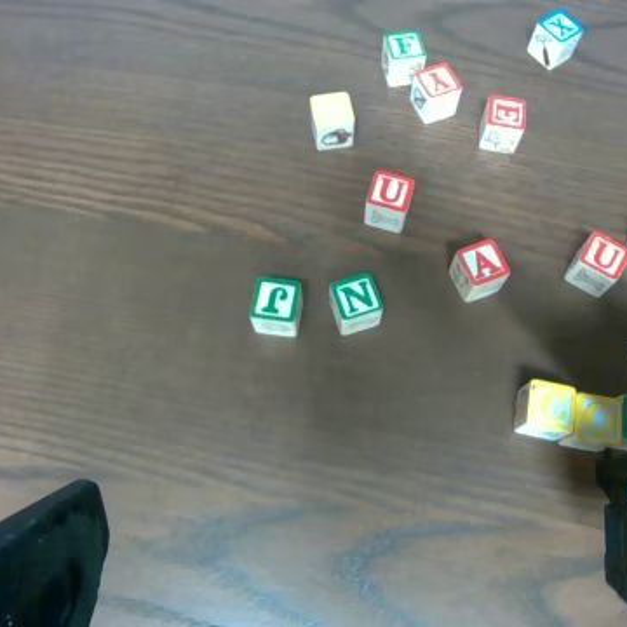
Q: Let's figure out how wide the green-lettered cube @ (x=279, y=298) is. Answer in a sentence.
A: The width across the green-lettered cube @ (x=279, y=298) works out to 3.1cm.
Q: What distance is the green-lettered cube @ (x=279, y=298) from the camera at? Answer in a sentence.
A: The distance between the lens and the green-lettered cube @ (x=279, y=298) is 37.4cm.
